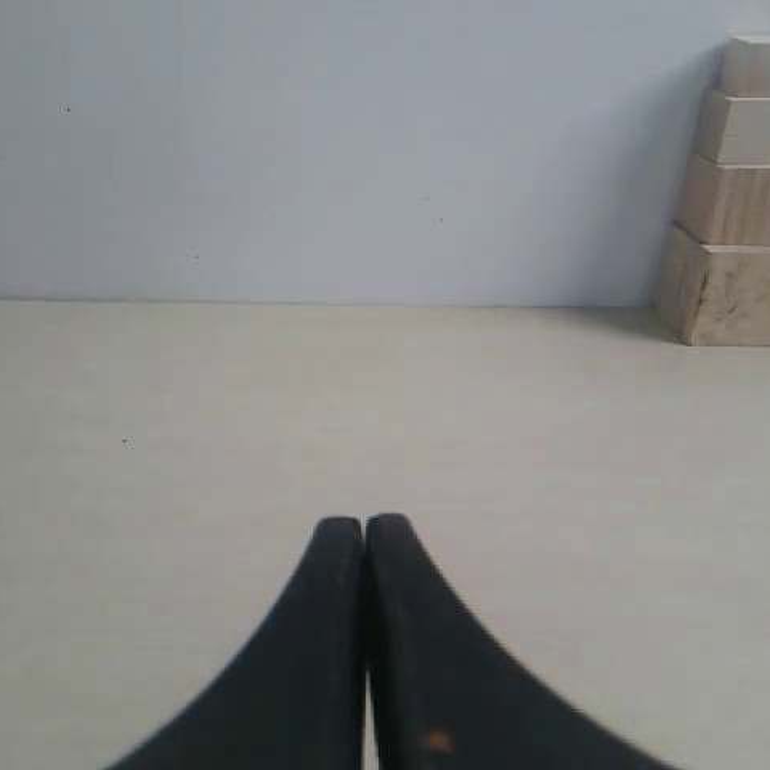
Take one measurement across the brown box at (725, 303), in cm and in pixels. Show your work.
Actual size ~ 7.9 cm
Endpoints: (717, 343), (737, 248)
Size in the image = sqrt((737 - 717)**2 + (343 - 248)**2) = 97 px
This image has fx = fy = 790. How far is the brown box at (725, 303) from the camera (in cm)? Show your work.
Distance from the camera = focal length * actual size / size in the image = 790 * 7.9 / 97 = 64.3 cm
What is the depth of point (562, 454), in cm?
50.1
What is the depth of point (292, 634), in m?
0.08
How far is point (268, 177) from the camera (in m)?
0.64
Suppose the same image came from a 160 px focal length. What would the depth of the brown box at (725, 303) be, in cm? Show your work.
Distance from the camera = focal length * actual size / size in the image = 160 * 7.9 / 97 = 13.0 cm
